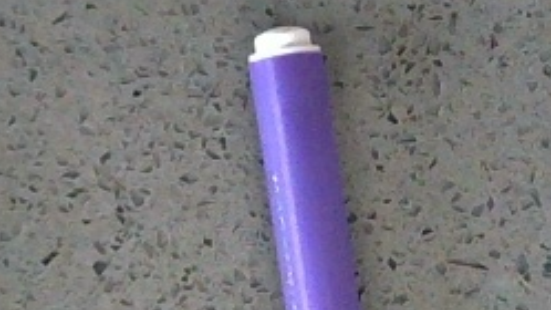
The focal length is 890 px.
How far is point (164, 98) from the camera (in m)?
0.189
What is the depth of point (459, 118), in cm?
18.7
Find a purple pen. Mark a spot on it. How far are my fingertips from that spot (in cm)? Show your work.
Where the fingertips would meet: at (309, 243), depth ≈ 10.2 cm
Purple pen: at (299, 156), depth ≈ 17.7 cm
Forward = object depth − fingertip depth = 17.7 − 10.2 = 7.5 cm
Right of the fingertips ≈ 0.5 cm
Down from the fingertips ≈ -0.2 cm
Distance = √(forward² + right² + down²) = √(7.5² + 0.5² + (-0.2)²) = 7.5 cm
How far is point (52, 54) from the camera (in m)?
0.191
